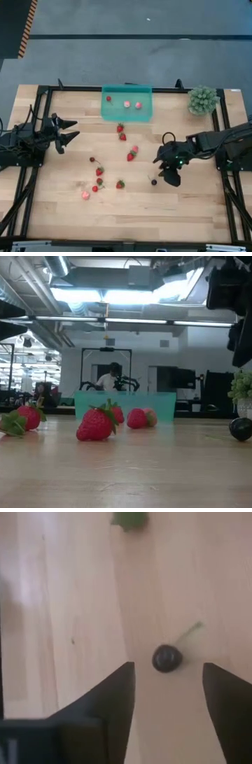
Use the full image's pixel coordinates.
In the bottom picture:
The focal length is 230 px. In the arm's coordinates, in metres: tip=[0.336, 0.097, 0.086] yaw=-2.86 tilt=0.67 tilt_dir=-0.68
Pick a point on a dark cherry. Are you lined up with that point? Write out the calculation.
Dark cherry: pixel (166, 658)
Going straight down, the gripper lands at: (207, 677)
Gap right in the image ≈ -0.030 m
Gap up in the image ≈ 0.015 m
Image right, in the arm's axes = (cos(yaw), sin(yaw)) = (cos(-2.86), sin(-2.86)) = (-0.961, -0.278)
Image up, in the arm's axes = (-sin(yaw), cos(yaw)) = (0.278, -0.961)
Move = gap right × image right + gap up × image up = -0.030 × (-0.961, -0.278) + 0.015 × (0.278, -0.961) = (0.033, -0.006) m
Target = tip + move = (0.336, 0.097) + (0.033, -0.006) = (0.369, 0.091) m
Distance to move = √(0.033² + (-0.006)²) = 0.034 m
Lined up (within 0.02 m)? 0.034 ≥ 0.02, so no
